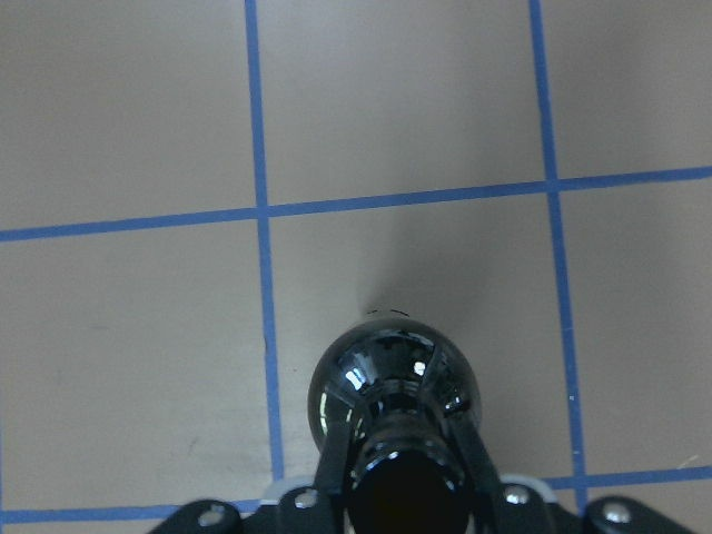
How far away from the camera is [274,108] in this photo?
435mm

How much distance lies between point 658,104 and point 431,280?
0.776ft

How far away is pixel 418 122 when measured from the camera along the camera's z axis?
429mm

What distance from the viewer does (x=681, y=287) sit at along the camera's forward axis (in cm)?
41.3

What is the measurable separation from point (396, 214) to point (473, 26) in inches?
6.73

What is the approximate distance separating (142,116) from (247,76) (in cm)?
9.6

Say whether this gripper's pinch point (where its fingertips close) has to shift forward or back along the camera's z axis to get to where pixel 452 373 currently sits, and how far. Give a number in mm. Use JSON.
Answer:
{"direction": "forward", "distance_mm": 40}

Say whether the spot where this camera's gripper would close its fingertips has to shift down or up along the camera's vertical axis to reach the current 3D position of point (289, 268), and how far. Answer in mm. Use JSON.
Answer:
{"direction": "up", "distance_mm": 56}

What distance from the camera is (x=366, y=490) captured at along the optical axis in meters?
0.120

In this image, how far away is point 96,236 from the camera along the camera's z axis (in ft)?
1.428

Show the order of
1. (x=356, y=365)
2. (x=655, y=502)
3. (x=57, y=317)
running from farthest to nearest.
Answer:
(x=57, y=317), (x=655, y=502), (x=356, y=365)

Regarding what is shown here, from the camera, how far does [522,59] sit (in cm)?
42.8

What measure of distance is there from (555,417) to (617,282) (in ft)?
0.395

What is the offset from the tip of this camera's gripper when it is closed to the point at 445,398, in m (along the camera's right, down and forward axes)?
(0.020, -0.009, 0.032)

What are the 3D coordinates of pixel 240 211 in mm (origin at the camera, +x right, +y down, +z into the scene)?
(-101, -45, 431)

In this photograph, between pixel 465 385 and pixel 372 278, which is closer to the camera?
pixel 465 385

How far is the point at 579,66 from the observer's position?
0.426m

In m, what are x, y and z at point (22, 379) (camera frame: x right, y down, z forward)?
(-0.284, 0.096, 0.431)

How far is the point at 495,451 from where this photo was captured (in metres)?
0.412

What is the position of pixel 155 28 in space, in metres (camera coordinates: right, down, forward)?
(-0.177, -0.205, 0.443)

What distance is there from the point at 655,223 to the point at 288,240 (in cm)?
30.0

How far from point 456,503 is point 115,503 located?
399 millimetres

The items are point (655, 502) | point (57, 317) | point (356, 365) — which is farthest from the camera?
point (57, 317)

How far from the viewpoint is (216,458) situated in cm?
42.0

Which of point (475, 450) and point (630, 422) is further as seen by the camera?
point (630, 422)

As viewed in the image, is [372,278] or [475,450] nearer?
[475,450]

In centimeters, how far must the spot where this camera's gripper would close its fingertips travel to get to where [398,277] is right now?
26.7
